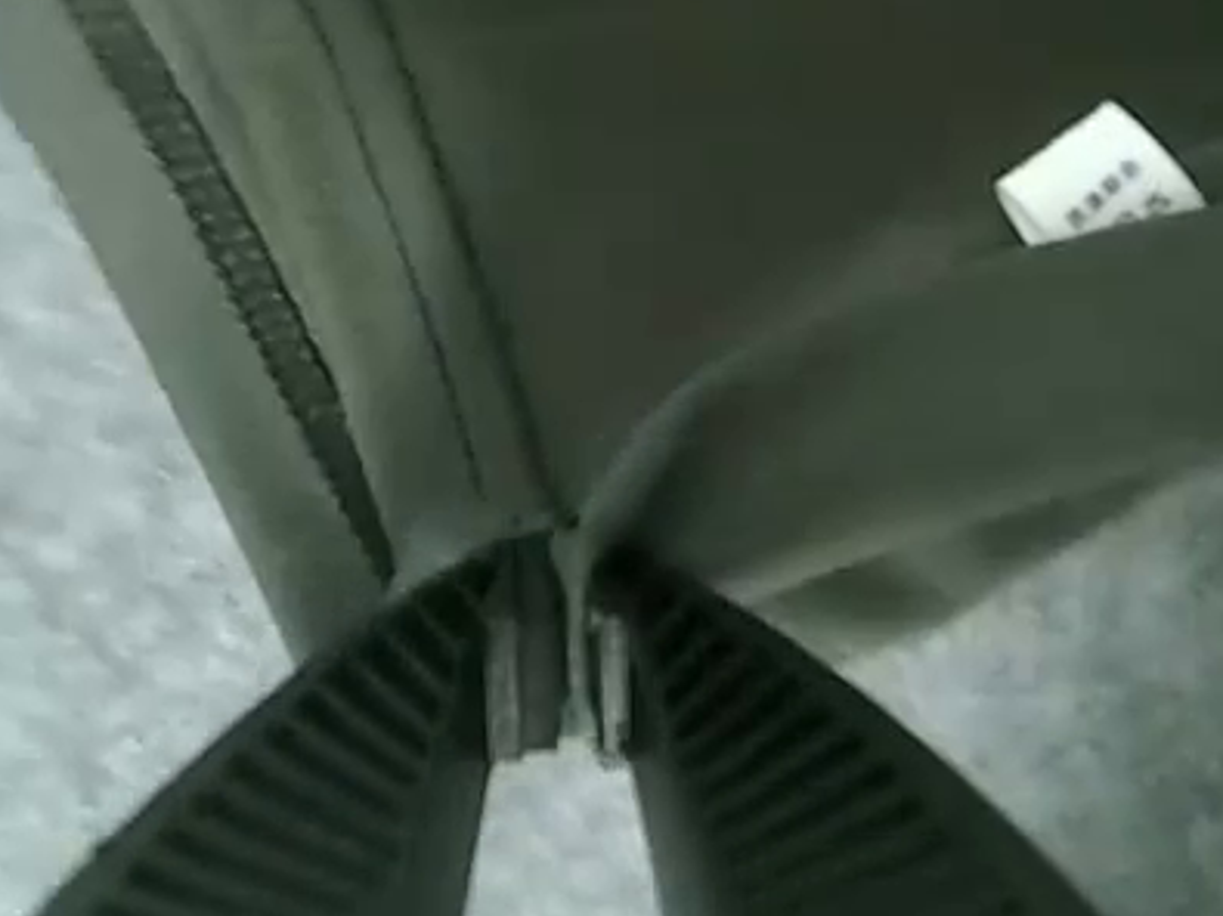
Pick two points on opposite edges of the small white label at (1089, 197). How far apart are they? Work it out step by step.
True size ≈ 1.9 cm
Opposite edges: (1024, 244), (1163, 146)
Size in pixels = √((1163 − 1024)² + (244 − 146)²) = 170 px
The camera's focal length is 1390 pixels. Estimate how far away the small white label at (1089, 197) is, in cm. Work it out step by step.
Depth = focal length × true size / size in pixels = 1390 × 1.9 / 170 = 15.5 cm
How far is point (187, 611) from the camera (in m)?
0.20
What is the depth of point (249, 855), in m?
0.09
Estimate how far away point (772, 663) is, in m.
0.11
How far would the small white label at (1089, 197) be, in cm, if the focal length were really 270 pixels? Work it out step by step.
Depth = focal length × true size / size in pixels = 270 × 1.9 / 170 = 3.0 cm
